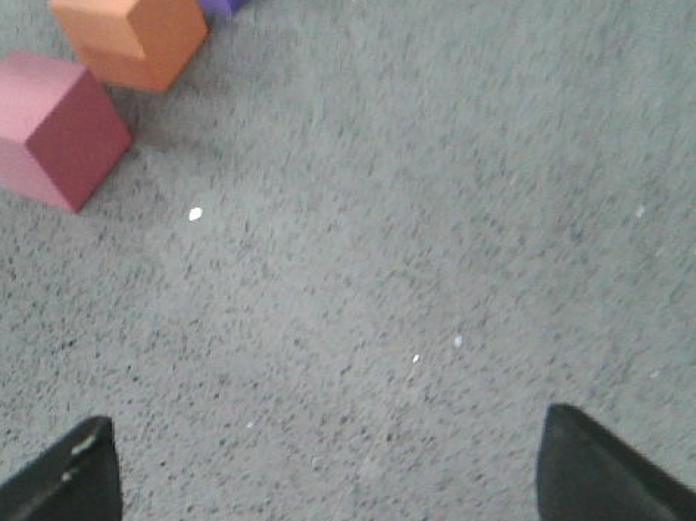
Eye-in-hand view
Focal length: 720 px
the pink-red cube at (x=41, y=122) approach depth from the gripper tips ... 0.287 m.
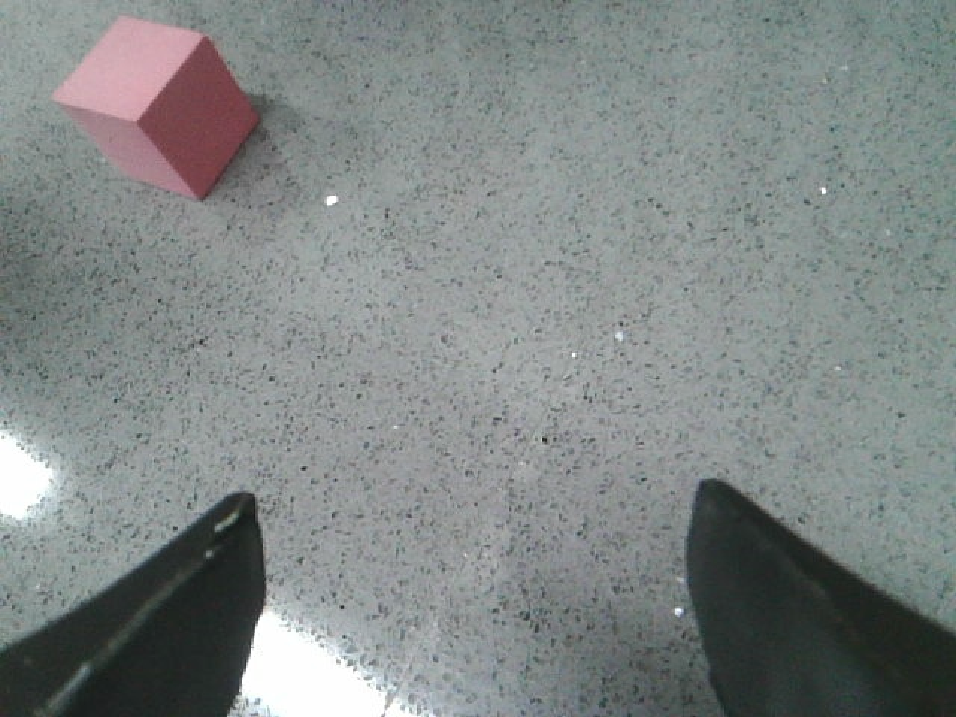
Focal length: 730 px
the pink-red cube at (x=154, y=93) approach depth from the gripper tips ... 0.271 m.
